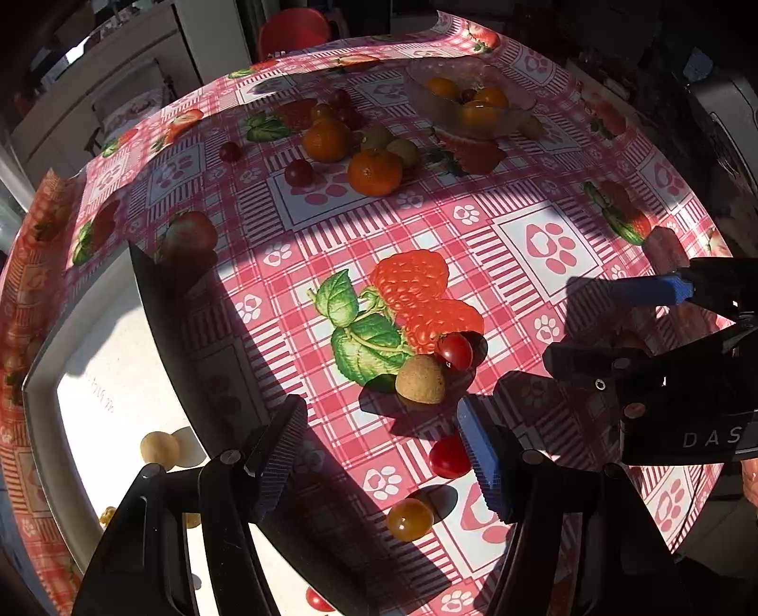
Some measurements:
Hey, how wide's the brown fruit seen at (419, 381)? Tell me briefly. Around 2.2 centimetres across.
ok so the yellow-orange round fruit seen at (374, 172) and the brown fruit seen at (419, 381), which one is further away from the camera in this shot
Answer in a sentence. The yellow-orange round fruit is deeper.
